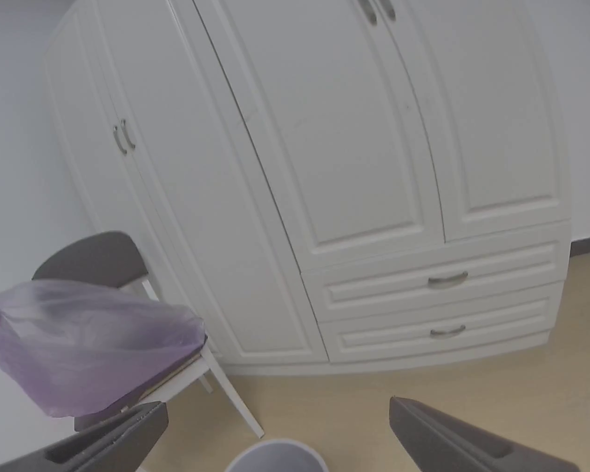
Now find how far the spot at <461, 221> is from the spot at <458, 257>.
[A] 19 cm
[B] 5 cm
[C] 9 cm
C
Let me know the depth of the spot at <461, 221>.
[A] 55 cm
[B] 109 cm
A
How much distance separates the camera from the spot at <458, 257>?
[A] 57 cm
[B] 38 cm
A
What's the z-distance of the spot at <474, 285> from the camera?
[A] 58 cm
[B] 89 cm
A
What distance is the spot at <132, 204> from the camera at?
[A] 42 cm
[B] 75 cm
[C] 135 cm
B
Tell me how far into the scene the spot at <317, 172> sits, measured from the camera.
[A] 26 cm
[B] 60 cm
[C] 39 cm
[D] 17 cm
B
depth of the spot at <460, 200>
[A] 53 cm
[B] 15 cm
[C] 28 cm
A
